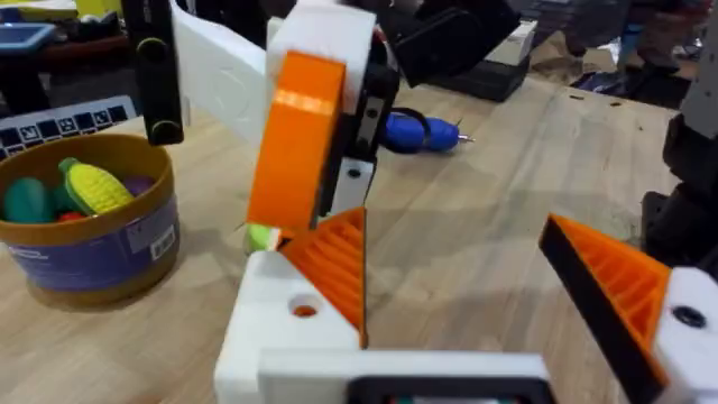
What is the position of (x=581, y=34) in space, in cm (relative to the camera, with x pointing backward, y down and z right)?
(-166.4, -70.0, 92.0)

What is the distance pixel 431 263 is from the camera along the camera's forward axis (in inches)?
16.16

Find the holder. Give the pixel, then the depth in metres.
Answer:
[99, 254], 0.305 metres

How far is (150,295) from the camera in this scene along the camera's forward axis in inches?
14.09

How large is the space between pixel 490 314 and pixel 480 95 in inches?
20.89

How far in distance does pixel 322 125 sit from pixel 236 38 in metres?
0.160

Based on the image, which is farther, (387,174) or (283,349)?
(387,174)

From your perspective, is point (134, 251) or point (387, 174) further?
point (387, 174)

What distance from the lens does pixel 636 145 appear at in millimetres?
660

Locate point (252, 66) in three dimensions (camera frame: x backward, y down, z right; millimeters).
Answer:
(-232, -79, -58)

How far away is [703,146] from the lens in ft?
1.154

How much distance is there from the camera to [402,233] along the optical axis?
445 millimetres

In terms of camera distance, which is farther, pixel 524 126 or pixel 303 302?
pixel 524 126

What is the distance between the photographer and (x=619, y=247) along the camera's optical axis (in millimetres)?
168

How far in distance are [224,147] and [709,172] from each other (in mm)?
541

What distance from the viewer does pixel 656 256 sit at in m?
0.417

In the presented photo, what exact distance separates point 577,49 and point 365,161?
1.643m

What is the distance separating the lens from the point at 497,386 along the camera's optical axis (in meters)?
0.108
